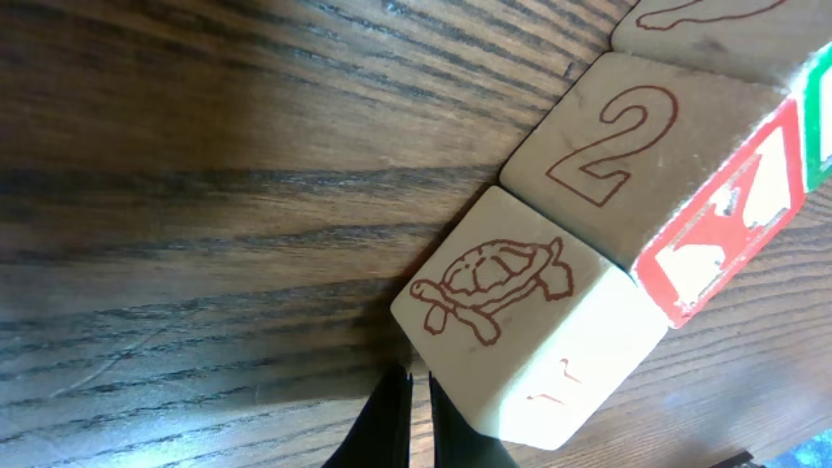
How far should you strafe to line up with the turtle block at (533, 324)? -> 1.8cm right
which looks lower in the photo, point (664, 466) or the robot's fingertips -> Point (664, 466)
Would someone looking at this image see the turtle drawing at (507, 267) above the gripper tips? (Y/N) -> Y
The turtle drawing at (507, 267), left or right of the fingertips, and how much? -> 1.5cm right
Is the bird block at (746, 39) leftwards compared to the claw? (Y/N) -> N
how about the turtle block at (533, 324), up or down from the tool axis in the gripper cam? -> Up
